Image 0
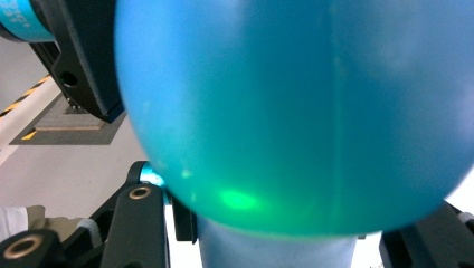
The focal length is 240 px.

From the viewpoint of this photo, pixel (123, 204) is 7.1 centimetres away.
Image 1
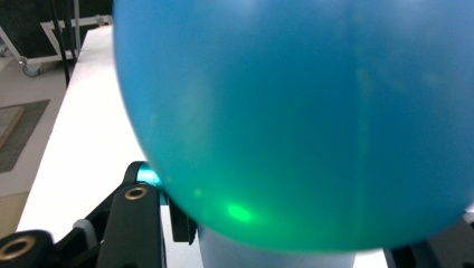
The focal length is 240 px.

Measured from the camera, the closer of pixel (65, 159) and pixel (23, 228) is pixel (23, 228).
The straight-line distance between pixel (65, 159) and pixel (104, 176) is 5.1 centimetres.
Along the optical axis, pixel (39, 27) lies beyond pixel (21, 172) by 52.0 centimetres.
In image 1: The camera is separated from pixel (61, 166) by 22.0 centimetres.
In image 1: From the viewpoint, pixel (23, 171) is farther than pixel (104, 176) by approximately 93.0 centimetres.
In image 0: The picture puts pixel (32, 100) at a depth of 175.9 centimetres.
